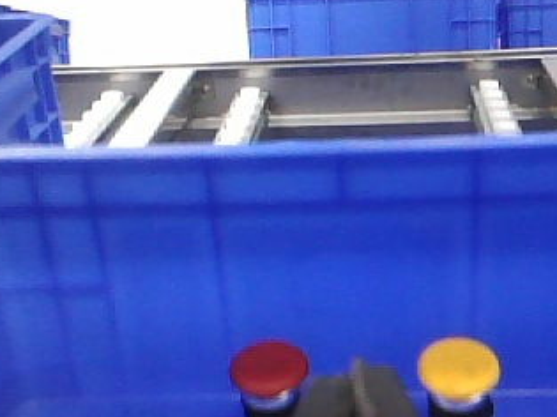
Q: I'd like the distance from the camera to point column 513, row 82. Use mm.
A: About 1011 millimeters
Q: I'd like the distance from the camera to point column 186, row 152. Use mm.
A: About 443 millimeters
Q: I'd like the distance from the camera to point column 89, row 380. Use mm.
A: About 506 millimeters
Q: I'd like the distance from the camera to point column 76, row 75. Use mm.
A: About 1074 millimeters
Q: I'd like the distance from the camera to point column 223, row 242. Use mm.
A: About 459 millimeters
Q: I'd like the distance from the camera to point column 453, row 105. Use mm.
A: About 1040 millimeters
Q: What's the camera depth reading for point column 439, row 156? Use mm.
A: About 425 millimeters
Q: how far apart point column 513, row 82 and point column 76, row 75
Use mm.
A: About 526 millimeters
